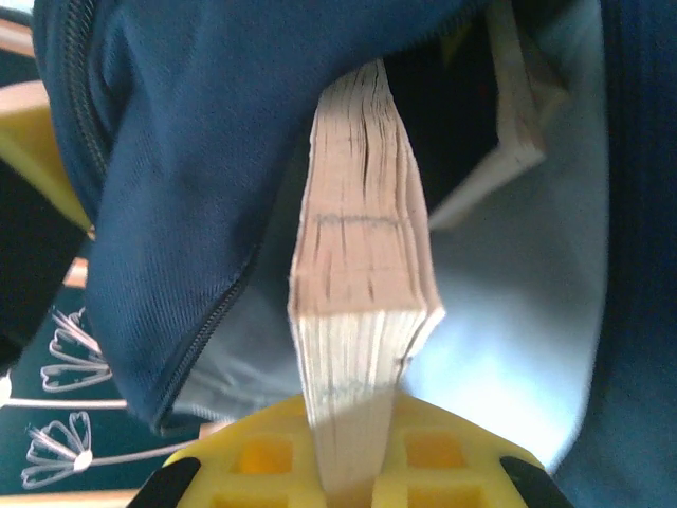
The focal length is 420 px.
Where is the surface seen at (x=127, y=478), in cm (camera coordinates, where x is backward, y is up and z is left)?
(-63.2, -33.7, 32.2)

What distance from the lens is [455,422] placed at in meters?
0.073

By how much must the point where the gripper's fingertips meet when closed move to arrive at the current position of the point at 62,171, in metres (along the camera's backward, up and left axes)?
(-0.014, 0.057, 0.073)

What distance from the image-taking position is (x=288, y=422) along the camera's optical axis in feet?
0.245

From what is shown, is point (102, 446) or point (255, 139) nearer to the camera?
point (255, 139)

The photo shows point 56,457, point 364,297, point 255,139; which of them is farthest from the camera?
point 56,457

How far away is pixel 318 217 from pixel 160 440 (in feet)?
2.388

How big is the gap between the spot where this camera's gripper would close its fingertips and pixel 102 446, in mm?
685

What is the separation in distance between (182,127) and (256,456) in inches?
2.38

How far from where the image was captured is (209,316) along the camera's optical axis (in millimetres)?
89

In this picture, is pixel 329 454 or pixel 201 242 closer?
pixel 329 454

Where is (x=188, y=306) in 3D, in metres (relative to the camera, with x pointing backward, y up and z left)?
(-0.087, -0.010, 0.031)

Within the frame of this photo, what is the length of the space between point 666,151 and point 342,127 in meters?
0.099

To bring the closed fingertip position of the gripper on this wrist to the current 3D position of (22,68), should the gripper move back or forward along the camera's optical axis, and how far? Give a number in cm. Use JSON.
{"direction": "forward", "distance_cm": 55.4}

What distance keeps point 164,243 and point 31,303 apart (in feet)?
0.178

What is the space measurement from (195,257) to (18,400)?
2.230ft

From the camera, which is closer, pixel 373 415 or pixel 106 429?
pixel 373 415

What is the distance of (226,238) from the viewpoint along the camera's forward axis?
84 mm

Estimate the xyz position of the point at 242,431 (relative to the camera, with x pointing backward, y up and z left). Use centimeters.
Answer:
(-7.1, -3.0, 1.6)

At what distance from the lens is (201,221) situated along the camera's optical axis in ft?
0.271

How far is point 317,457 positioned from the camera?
0.061m

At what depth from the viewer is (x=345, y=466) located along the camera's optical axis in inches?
2.43

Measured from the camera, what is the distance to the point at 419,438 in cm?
7.0

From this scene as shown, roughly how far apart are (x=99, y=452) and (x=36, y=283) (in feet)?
2.123

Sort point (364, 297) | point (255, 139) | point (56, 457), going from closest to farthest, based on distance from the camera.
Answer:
point (364, 297) < point (255, 139) < point (56, 457)

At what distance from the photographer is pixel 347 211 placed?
2.44 inches

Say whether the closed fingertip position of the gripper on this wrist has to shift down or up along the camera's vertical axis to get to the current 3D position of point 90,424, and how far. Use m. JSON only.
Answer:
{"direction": "down", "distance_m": 0.215}
